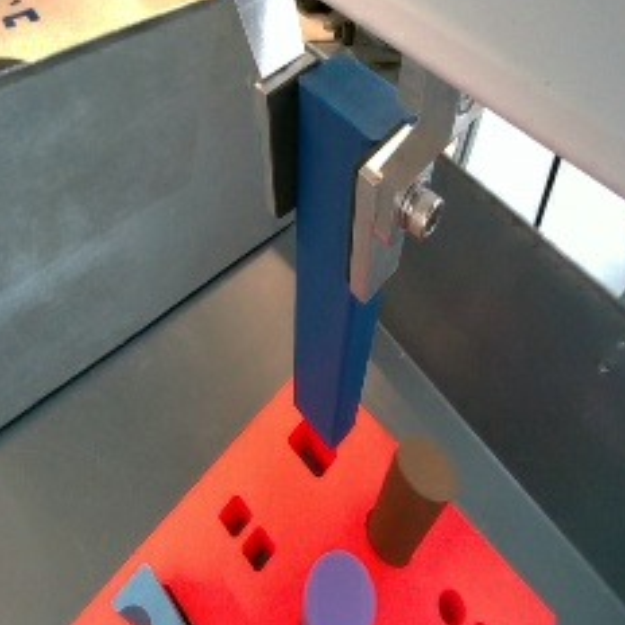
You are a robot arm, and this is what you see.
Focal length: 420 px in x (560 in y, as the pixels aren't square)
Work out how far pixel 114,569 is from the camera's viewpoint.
~0.330 m
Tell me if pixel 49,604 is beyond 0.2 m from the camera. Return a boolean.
true
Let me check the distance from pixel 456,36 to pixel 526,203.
~0.410 m
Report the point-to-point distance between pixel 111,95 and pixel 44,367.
~0.211 m
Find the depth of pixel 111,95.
~0.420 m
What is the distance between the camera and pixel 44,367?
~0.387 m
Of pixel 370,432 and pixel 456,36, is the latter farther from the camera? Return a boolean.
false
